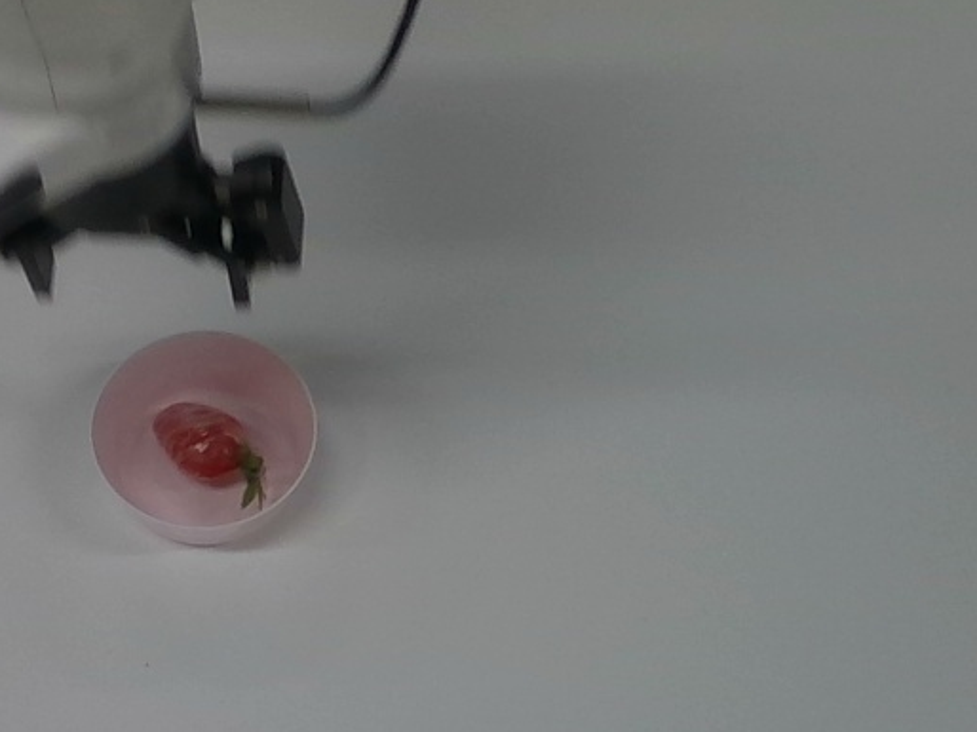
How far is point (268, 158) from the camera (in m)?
0.69
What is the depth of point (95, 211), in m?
0.65
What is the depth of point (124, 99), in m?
0.58
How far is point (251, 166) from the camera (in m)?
0.69
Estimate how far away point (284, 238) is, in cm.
71.3
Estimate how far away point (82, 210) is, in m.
0.65
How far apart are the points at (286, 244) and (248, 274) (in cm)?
4.6
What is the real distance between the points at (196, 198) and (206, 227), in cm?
3.2
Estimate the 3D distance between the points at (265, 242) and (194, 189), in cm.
4.5
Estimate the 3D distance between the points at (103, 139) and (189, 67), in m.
0.04
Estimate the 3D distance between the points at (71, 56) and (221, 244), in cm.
17.7
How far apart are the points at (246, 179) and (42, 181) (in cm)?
11.2
